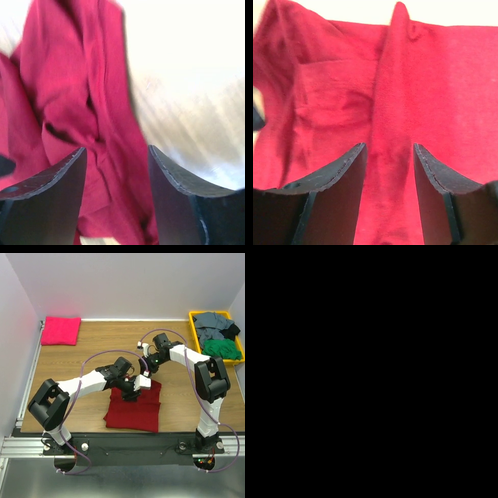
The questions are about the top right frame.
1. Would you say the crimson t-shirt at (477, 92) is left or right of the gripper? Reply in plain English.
I'm going with right.
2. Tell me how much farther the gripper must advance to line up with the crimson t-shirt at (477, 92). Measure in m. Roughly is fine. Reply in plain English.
Approx. 0.07 m.
